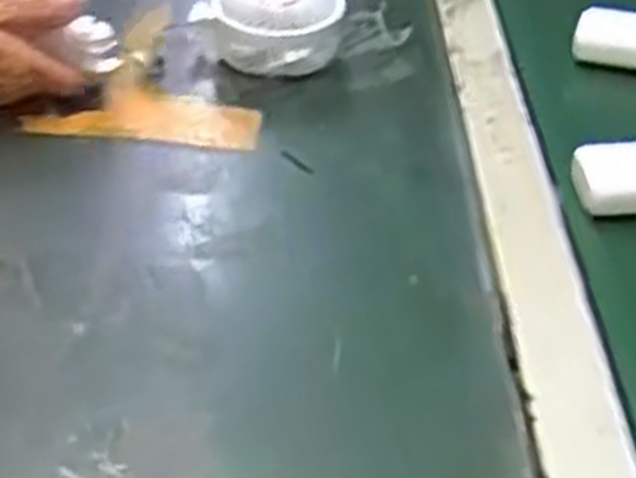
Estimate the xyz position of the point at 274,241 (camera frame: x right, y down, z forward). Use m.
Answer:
(-0.024, 0.001, 0.610)

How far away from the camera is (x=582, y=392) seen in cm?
52.8

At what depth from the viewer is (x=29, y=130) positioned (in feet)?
2.27

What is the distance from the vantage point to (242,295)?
0.58m

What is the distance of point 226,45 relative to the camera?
731mm

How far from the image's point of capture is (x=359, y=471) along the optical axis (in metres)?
0.48

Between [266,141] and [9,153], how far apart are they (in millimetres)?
160

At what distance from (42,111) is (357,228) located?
231 millimetres

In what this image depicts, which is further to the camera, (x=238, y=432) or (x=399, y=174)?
(x=399, y=174)

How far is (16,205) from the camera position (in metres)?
0.62

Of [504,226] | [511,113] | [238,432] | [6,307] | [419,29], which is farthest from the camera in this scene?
[419,29]

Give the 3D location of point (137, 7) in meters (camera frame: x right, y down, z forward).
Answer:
(-0.135, -0.173, 0.810)

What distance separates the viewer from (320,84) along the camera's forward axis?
2.434 ft

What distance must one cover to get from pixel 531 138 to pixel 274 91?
0.17m

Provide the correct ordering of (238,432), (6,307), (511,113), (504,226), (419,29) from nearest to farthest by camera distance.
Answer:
(238,432), (6,307), (504,226), (511,113), (419,29)

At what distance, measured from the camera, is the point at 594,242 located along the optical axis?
0.65 m

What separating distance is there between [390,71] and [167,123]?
0.527 ft

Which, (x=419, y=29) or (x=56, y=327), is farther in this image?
(x=419, y=29)

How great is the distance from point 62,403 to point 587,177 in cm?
31.3

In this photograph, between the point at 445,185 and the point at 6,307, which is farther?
the point at 445,185

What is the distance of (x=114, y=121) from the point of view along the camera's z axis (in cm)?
68.9

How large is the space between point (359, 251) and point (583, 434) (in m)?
0.15

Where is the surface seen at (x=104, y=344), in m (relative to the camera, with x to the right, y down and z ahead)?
(-0.105, 0.052, 0.545)
